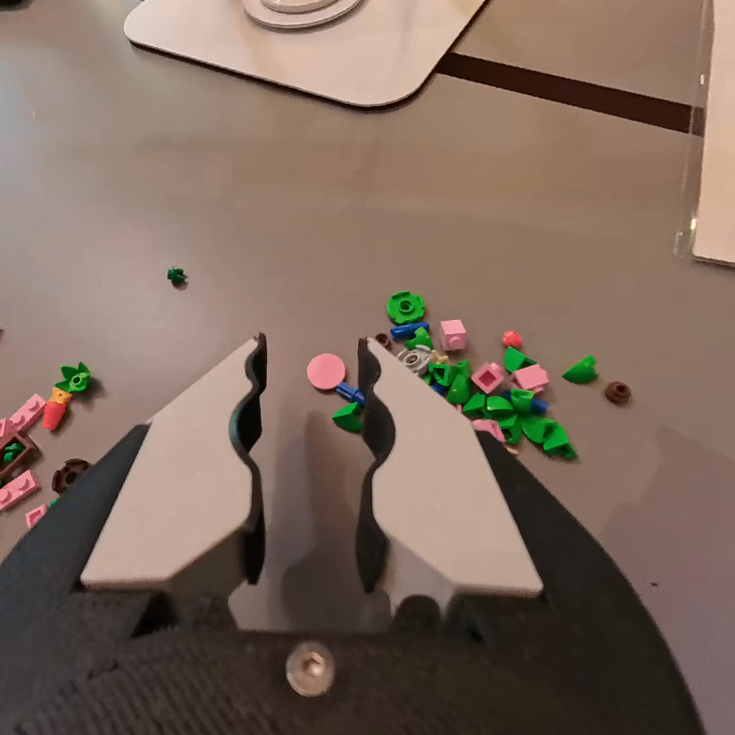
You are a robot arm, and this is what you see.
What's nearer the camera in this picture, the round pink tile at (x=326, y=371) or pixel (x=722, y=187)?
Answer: The round pink tile at (x=326, y=371) sits closer.
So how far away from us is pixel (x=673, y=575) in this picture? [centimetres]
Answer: Approximately 14.5 centimetres.
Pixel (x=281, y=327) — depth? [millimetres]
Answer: About 185 millimetres.
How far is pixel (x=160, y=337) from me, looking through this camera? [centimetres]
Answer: It's roughly 18.3 centimetres from the lens.
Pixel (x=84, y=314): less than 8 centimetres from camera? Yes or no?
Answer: no
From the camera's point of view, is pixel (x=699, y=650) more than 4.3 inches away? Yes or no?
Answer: yes
